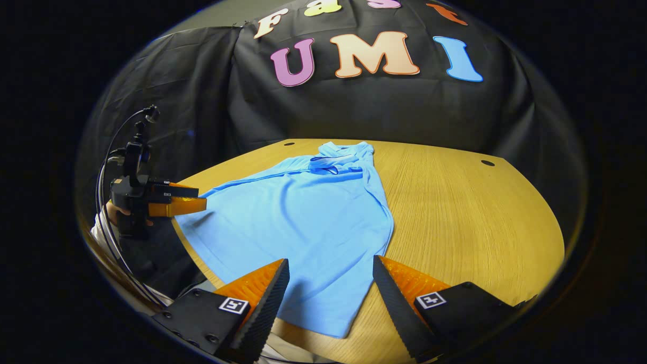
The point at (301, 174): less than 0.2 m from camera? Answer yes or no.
no
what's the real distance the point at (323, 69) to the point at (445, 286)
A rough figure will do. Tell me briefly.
Straight line: 0.87 m.
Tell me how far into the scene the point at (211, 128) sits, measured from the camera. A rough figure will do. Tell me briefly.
I'd estimate 0.82 m.
